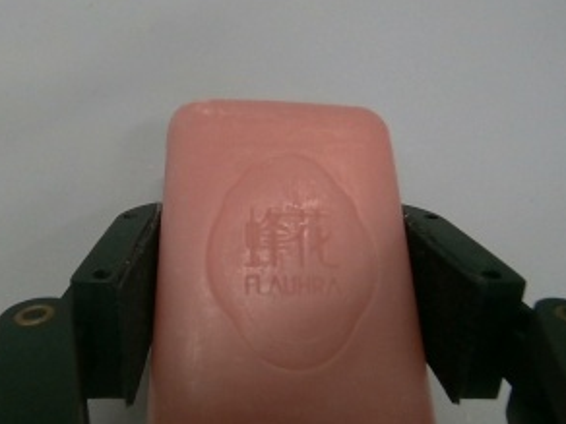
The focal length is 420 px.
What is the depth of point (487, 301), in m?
0.063
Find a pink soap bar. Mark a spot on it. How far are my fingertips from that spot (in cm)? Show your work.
Where the fingertips would meet: at (268, 235), depth: about 11.2 cm
Pink soap bar: at (289, 359), depth: about 6.7 cm
Ahead = object depth - fingertip depth = 6.7 - 11.2 = -4.5 cm
Right of the fingertips: about -0.1 cm
Down from the fingertips: about 1.7 cm
Distance = sqrt(ahead^2 + right^2 + down^2) = sqrt((-4.5)^2 + (-0.1)^2 + 1.7^2) = 4.8 cm
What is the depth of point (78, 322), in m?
0.065
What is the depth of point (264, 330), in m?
0.068
